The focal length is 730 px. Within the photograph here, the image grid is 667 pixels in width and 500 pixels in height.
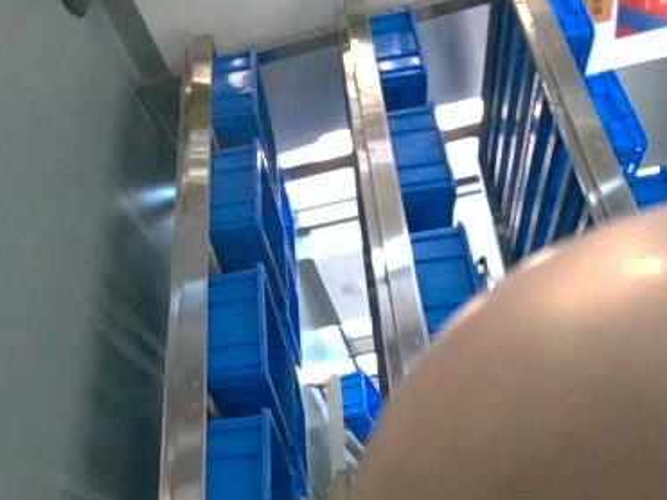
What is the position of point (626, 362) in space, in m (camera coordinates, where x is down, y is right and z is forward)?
(0.009, 0.024, 0.059)

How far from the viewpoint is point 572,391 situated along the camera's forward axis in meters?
0.060

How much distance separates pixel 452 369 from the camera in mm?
68

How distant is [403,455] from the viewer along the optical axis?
0.066 meters

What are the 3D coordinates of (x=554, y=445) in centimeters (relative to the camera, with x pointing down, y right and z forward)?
(1.6, 1.8, 5.8)

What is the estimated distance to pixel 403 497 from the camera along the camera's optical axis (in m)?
0.064

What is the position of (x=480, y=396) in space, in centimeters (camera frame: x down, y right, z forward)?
(1.3, 1.3, 6.4)

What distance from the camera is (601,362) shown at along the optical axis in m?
0.060

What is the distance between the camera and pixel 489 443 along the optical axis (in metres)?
0.061

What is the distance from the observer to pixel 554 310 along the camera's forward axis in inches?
2.57

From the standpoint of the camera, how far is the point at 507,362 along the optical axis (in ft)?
0.210

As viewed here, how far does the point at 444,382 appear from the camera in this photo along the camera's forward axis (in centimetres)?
6.8
